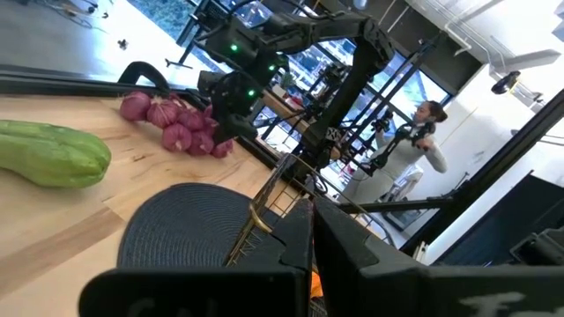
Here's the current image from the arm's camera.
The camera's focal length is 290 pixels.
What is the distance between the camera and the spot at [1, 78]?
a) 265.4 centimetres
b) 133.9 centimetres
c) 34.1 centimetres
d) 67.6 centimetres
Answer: c)
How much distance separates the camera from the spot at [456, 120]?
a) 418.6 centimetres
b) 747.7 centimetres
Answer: a)
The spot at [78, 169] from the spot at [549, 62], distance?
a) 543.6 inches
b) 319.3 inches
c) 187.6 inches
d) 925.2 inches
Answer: c)
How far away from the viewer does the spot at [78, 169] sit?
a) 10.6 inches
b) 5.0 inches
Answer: a)
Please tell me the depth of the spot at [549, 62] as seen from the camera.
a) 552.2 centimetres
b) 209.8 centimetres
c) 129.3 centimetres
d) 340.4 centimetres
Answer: d)
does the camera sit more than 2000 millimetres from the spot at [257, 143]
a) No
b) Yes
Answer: a)
